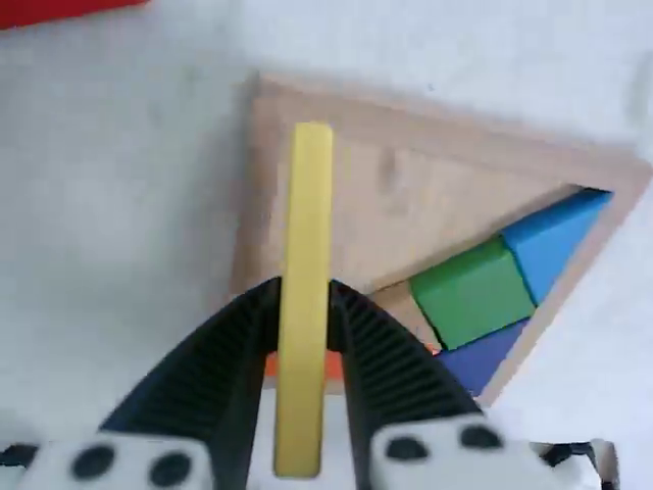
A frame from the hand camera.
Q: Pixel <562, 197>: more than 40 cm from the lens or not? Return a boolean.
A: false
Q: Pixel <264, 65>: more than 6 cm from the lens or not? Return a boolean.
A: true
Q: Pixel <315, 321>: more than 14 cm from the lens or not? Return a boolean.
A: false
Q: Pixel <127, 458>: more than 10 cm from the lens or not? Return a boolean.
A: false
